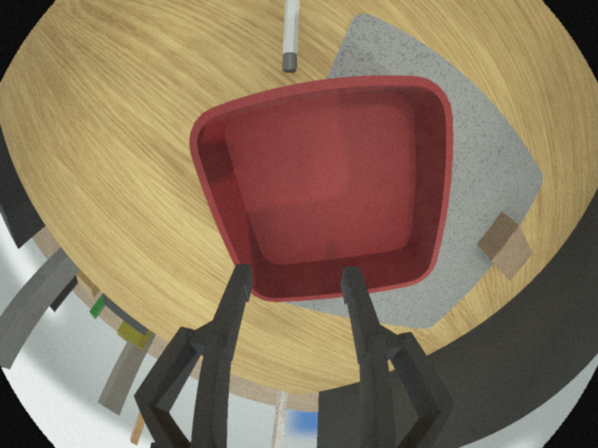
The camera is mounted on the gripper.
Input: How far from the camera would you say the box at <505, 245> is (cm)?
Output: 13 centimetres
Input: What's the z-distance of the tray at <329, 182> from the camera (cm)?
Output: 14 centimetres
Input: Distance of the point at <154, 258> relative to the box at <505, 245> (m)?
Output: 0.39 metres
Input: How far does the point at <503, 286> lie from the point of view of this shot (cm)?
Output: 20 centimetres
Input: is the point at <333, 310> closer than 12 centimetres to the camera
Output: No
